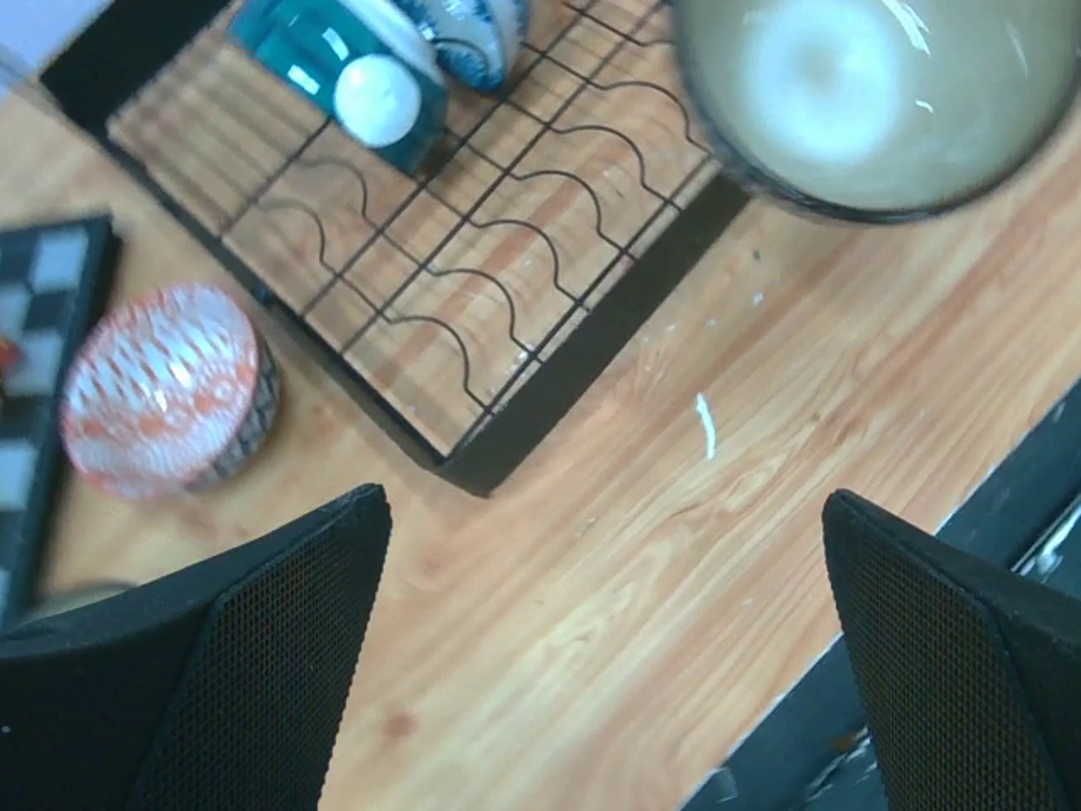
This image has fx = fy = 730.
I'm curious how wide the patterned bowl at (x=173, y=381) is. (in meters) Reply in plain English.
Somewhere near 0.120 m.
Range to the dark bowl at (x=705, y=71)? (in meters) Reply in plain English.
Its depth is about 0.206 m.
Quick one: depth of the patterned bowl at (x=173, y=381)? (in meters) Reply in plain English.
About 0.414 m from the camera.
